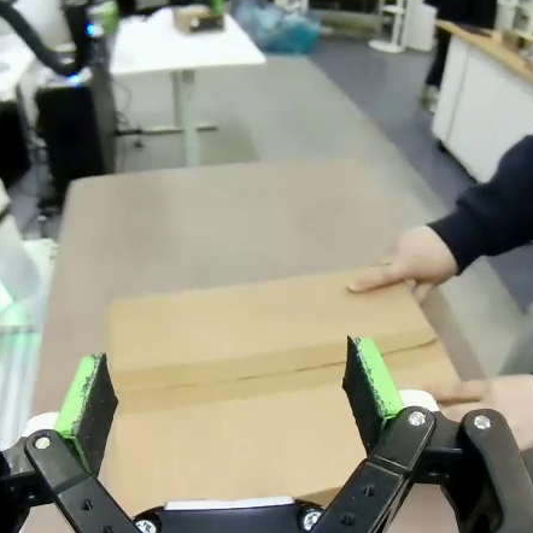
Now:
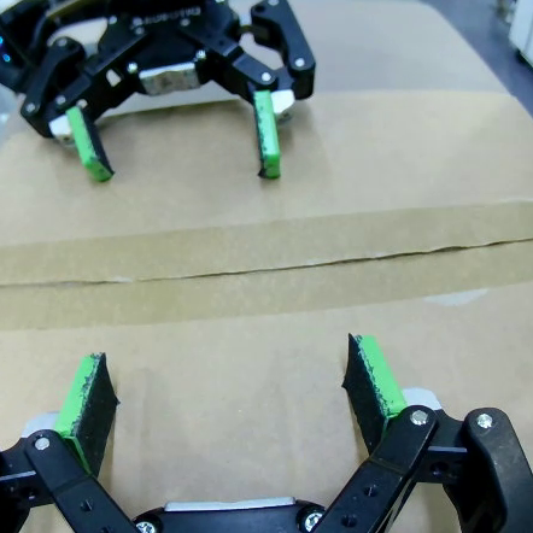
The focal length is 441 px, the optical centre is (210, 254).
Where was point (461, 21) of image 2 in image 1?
[388, 116]
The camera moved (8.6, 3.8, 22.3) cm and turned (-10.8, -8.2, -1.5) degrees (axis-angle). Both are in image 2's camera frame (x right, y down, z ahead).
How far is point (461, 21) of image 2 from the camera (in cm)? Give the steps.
In image 1: (388, 116)
Lens distortion: too large to triangulate
Depth by eye ~ 216.3 cm
